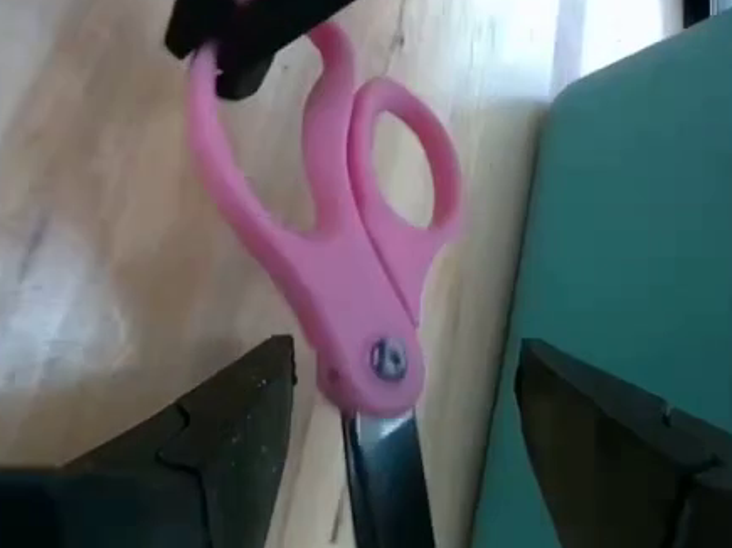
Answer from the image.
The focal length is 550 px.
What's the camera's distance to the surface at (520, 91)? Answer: Roughly 22.3 cm.
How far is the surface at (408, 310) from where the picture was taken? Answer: Roughly 8.9 cm.
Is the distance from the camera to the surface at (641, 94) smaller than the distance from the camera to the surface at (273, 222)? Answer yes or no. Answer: No.
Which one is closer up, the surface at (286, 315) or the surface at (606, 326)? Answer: The surface at (286, 315).
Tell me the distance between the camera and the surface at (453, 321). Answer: Roughly 17.4 cm.
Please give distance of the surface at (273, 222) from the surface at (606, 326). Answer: Roughly 11.6 cm.
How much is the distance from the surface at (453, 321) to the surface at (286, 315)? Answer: Roughly 6.8 cm.
